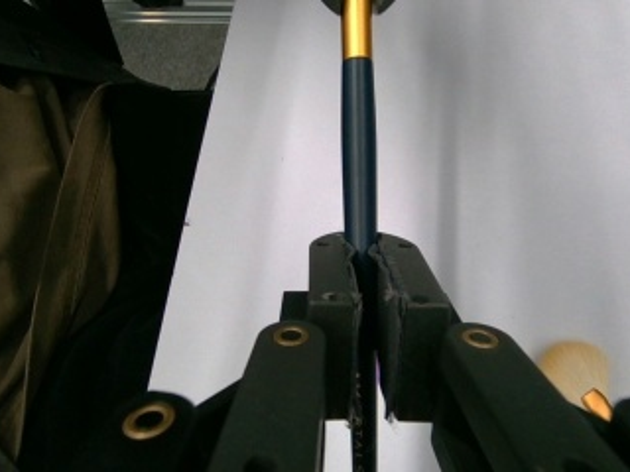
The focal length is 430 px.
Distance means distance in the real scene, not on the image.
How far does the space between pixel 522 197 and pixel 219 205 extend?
14.6 centimetres

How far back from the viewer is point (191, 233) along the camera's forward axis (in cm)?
20.8

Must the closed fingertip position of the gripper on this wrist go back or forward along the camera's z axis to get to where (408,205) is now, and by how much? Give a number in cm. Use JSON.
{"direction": "forward", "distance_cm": 9.3}

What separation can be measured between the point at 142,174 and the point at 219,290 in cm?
20.4

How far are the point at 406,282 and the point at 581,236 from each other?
5.94 inches

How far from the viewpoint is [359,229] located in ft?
0.335

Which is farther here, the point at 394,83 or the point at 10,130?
the point at 10,130

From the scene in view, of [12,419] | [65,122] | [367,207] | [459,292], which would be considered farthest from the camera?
[65,122]

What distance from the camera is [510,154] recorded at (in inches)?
8.34

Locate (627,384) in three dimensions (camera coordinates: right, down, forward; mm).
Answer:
(123, 58, 166)

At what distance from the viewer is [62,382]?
0.905ft

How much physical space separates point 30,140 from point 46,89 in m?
0.065

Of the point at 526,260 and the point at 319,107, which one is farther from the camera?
the point at 319,107

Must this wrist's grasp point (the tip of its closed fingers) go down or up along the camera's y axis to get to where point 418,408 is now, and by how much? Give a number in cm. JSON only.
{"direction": "down", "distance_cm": 2.5}

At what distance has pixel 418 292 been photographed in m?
0.078

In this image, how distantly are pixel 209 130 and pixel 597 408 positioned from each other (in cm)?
21.5

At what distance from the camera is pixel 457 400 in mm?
64

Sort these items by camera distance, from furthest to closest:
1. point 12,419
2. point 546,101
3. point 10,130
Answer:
point 10,130 > point 12,419 > point 546,101

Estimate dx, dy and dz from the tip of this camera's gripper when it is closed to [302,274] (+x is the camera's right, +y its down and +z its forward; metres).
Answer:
(-0.015, 0.011, 0.083)

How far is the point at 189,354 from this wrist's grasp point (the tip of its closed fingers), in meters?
0.106

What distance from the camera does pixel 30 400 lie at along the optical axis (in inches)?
10.44

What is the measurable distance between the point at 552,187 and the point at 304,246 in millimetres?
122

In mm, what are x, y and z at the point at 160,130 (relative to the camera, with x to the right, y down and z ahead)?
(-134, -91, 371)

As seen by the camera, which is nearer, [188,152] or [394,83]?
[394,83]

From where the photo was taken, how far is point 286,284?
0.194 m

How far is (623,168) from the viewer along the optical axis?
0.669 feet

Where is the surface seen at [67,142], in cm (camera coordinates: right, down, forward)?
(-19.9, -7.5, 34.3)
